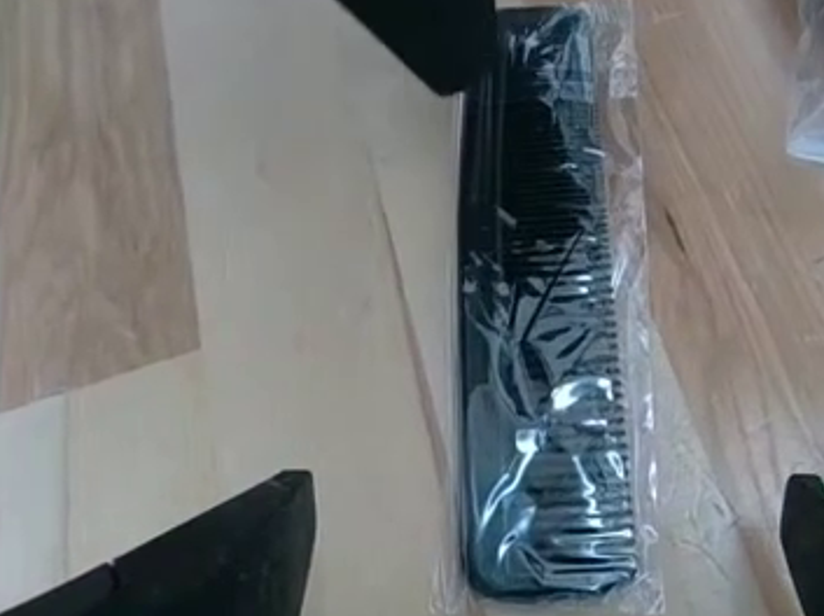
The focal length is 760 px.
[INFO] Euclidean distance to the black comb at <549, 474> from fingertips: 0.02 m
